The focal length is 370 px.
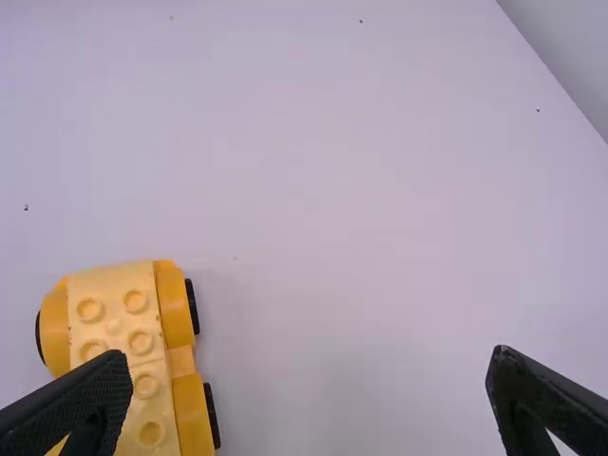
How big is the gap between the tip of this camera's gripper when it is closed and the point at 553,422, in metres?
0.053

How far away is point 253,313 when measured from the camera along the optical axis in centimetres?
19.1

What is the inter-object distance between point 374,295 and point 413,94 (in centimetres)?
17.5

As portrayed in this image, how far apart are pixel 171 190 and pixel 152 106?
0.205 feet

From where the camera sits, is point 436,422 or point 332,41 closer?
point 436,422

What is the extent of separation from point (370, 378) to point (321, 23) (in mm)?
276

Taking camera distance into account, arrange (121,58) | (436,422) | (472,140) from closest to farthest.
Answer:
(436,422) → (121,58) → (472,140)

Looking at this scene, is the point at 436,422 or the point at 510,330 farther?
the point at 510,330

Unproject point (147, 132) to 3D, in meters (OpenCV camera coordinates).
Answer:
(-0.095, -0.060, 0.224)

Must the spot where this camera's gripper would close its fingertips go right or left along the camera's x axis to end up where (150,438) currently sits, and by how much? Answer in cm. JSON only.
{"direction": "left", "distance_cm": 5.4}

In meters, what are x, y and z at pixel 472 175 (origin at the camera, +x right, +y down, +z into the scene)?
(0.123, -0.042, 0.272)

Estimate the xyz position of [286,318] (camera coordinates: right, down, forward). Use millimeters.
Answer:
(-10, 45, 194)

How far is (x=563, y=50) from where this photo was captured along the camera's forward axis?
36.8cm

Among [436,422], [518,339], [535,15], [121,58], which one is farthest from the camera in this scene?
[535,15]

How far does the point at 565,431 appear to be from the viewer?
0.219ft

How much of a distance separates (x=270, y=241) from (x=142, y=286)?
0.261 ft

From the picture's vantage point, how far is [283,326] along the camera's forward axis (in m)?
0.192

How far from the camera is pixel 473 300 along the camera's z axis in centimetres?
22.5

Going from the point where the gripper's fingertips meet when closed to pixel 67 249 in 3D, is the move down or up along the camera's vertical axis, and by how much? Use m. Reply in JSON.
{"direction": "up", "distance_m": 0.026}

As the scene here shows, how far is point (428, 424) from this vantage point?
18.8 centimetres

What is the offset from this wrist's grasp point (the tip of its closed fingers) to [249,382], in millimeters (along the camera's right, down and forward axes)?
(-27, 37, 82)

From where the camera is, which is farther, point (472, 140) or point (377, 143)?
point (472, 140)

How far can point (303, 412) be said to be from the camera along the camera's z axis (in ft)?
0.580

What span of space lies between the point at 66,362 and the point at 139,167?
113 millimetres

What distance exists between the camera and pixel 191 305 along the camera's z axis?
0.537ft

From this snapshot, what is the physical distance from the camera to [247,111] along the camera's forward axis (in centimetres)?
24.8

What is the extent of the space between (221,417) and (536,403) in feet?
0.444
